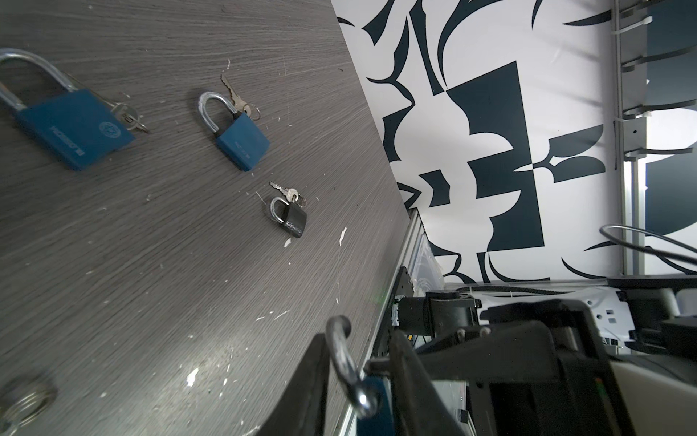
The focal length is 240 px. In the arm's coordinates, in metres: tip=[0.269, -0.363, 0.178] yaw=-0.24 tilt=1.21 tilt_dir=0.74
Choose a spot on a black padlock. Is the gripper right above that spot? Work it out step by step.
Black padlock: pixel (294, 217)
Where the gripper would land: (167, 339)
Offset right in the image ≈ 0.092 m
Offset up in the image ≈ 0.117 m
Image right, in the arm's axes = (cos(yaw), sin(yaw)) = (cos(-0.24), sin(-0.24)) = (0.971, -0.238)
Image up, in the arm's axes = (-sin(yaw), cos(yaw)) = (0.238, 0.971)
Move = offset right · image right + offset up · image up = 0.092 · (0.971, -0.238) + 0.117 · (0.238, 0.971) = (0.117, 0.092) m
Target = tip + move = (0.269, -0.363) + (0.117, 0.092) = (0.386, -0.271) m
Distance to move = √(0.117² + 0.092²) = 0.149 m
Lined up (within 0.02 m)? 0.149 ≥ 0.02, so no
